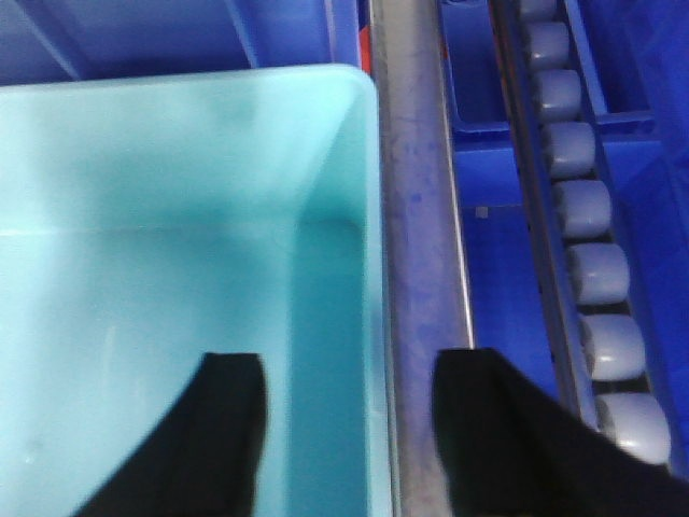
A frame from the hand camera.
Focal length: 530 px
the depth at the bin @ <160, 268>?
270 millimeters
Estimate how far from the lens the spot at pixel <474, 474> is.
78 millimeters
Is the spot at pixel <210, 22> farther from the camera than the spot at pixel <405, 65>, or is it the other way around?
The spot at pixel <405, 65>
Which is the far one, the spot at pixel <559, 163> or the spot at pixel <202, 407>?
The spot at pixel <559, 163>
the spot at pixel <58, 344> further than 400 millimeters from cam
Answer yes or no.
No
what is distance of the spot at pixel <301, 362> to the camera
265 millimeters
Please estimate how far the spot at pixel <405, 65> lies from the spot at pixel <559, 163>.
96 millimeters
